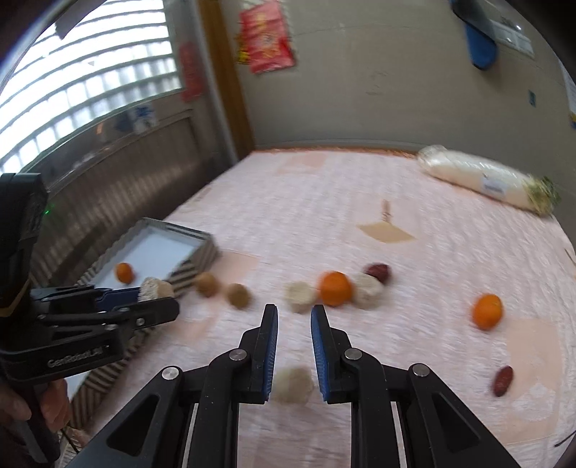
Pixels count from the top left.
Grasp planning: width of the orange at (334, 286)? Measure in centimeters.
3.0
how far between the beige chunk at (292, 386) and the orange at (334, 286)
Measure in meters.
0.094
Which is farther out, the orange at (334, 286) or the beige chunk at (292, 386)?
orange
